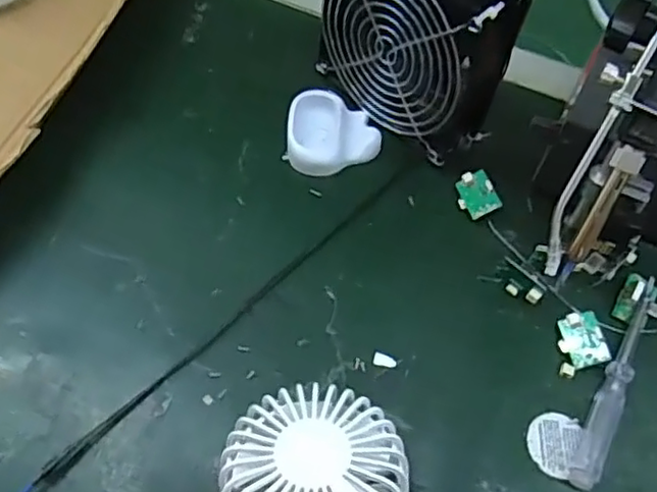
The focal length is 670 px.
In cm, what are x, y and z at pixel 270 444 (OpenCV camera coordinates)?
(-2.6, 9.0, 29.8)

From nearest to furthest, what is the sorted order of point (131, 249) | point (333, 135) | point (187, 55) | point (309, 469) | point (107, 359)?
point (309, 469), point (107, 359), point (131, 249), point (333, 135), point (187, 55)

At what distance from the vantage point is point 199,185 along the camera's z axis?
1.406 ft

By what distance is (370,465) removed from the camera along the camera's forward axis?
0.296 meters

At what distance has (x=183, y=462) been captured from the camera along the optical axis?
337 mm

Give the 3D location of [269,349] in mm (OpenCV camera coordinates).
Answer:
(-33, 59, 373)

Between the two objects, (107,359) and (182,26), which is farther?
(182,26)

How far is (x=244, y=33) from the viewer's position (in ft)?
1.651

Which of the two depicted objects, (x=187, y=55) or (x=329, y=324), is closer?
(x=329, y=324)

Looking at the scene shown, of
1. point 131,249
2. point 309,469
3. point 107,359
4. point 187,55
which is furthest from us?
point 187,55

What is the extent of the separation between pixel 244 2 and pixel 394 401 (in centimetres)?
33.1

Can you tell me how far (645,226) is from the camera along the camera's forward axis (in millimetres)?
434

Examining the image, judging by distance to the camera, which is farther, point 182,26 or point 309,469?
point 182,26

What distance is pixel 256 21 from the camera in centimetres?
51.0

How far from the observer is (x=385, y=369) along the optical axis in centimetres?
37.2

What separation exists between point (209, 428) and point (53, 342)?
10.2 centimetres

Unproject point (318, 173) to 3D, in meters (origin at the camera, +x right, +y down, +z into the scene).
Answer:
(-0.006, -0.047, 0.439)

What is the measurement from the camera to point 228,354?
368 millimetres

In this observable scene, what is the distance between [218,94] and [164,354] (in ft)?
0.656

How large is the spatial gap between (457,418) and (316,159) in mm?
187

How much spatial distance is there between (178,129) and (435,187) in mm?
177

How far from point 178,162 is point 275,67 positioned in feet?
0.352

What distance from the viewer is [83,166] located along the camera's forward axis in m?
0.426
